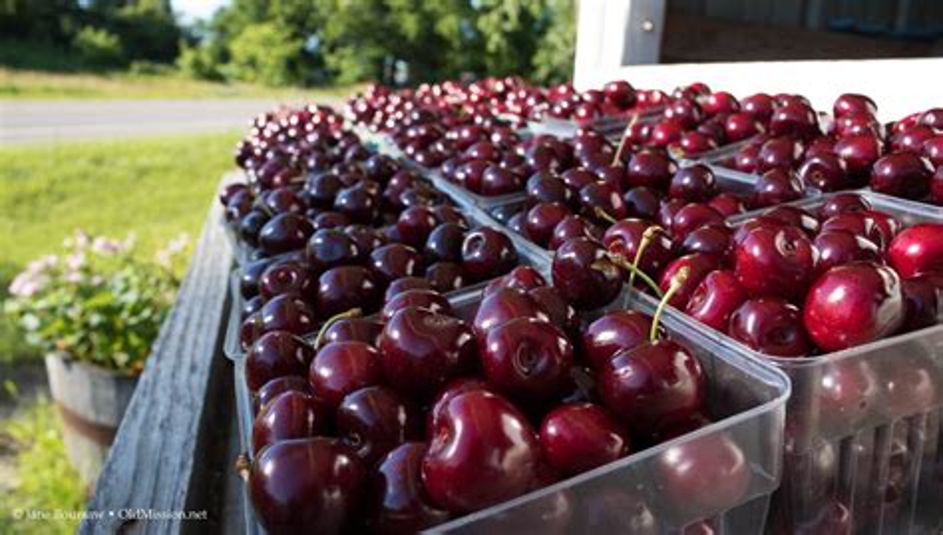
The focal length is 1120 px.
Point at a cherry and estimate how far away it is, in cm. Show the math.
Pixel: (480, 454)
Endpoints: (442, 508), (510, 404)
Size in pixels = sqrt((510 - 442)**2 + (508 - 404)**2) = 124 px
Physical size ~ 2.5 cm
Depth = focal length * physical size / size in pixels = 1120 * 2.5 / 124 = 22.6 cm
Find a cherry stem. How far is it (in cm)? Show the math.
Pixel: (667, 297)
Endpoints: (649, 337), (685, 267)
Size in pixels = sqrt((685 - 649)**2 + (337 - 267)**2) = 79 px
Physical size ~ 1.9 cm
Depth = focal length * physical size / size in pixels = 1120 * 1.9 / 79 = 26.9 cm
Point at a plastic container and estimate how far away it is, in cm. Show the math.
Pixel: (645, 470)
Endpoints: (247, 506), (780, 442)
Size in pixels = sqrt((780 - 247)**2 + (506 - 442)**2) = 537 px
Physical size ~ 11.3 cm
Depth = focal length * physical size / size in pixels = 1120 * 11.3 / 537 = 23.6 cm
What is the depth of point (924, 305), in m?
0.272
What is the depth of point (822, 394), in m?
0.254
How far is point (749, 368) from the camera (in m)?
0.252
